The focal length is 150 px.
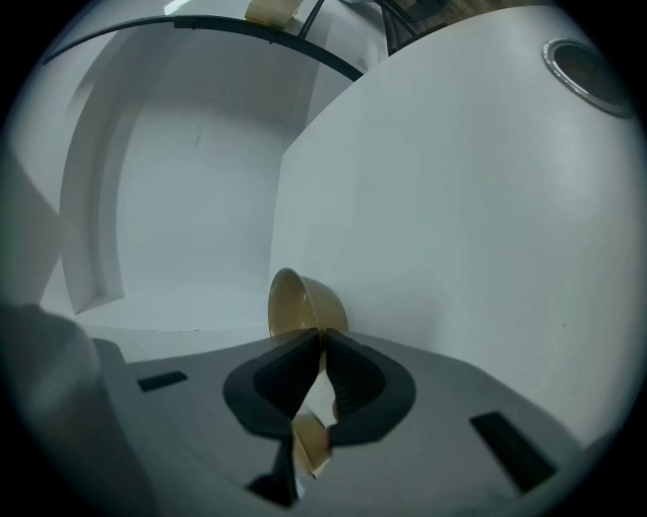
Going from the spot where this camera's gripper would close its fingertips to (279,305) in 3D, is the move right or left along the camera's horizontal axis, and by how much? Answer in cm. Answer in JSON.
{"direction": "left", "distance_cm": 4.7}

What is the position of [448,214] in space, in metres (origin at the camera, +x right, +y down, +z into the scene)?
(0.070, -0.023, 0.071)

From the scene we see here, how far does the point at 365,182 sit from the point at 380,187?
0.019 m

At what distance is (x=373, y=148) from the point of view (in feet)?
0.379

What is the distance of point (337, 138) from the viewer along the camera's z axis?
0.161 metres

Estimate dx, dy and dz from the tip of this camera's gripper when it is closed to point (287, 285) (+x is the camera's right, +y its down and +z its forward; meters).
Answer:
(-0.034, -0.019, 0.059)

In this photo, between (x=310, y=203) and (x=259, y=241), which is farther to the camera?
(x=259, y=241)

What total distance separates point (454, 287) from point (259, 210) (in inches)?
22.85

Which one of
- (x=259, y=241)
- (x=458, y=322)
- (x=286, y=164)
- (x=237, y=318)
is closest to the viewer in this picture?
(x=458, y=322)

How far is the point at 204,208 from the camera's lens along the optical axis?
0.424 metres

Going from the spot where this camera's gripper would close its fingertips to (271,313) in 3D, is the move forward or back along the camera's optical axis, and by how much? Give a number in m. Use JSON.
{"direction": "forward", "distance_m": 0.066}

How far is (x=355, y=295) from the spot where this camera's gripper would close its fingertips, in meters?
0.047

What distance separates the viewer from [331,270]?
6.55 inches

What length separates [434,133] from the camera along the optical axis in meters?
0.071

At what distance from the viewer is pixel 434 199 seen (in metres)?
0.078

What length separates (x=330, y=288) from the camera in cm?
16.6

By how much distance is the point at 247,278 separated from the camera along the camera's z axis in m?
0.550

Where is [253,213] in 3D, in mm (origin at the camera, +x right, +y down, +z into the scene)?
(-259, -151, 514)

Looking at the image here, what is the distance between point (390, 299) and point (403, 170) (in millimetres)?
94

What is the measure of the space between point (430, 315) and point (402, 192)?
83 millimetres

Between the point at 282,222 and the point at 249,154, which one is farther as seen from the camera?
the point at 249,154

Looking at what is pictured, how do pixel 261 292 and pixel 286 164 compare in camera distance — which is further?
pixel 261 292

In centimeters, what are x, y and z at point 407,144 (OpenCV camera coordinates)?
(6.0, -8.0, 8.8)

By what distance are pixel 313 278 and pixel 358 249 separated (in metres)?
0.088

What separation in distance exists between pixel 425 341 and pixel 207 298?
0.648 meters

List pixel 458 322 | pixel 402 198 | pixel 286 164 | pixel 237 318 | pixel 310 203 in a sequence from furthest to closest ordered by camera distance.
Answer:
pixel 237 318
pixel 286 164
pixel 310 203
pixel 402 198
pixel 458 322

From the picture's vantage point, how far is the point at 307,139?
0.768 feet
